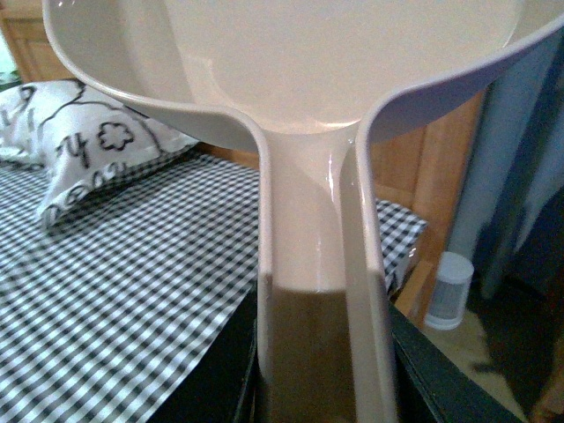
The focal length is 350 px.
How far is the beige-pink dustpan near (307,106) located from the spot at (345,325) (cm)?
12.1 cm.
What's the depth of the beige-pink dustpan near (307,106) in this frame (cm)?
17.8 cm.
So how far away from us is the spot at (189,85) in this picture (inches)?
7.6 in.
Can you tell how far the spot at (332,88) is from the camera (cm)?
17.8 cm.
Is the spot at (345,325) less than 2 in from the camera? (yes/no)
No.
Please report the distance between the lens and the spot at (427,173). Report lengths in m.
0.587 m.
